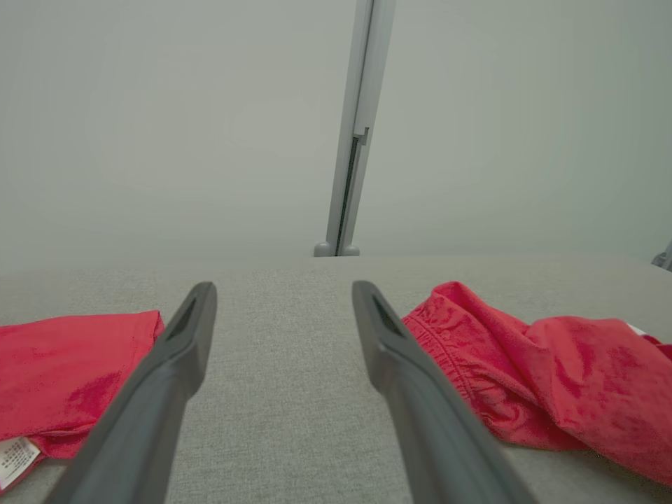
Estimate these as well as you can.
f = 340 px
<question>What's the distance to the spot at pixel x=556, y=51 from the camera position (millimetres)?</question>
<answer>Maybe 738 millimetres.</answer>
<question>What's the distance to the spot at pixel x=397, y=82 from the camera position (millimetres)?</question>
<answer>Maybe 690 millimetres.</answer>
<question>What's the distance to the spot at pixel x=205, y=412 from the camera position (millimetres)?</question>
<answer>Maybe 229 millimetres.</answer>
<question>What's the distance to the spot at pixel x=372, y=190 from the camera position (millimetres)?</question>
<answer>Maybe 783 millimetres.</answer>
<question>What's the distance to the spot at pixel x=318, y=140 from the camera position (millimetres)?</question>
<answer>Maybe 714 millimetres.</answer>
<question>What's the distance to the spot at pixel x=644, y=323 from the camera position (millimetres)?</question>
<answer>Maybe 421 millimetres.</answer>
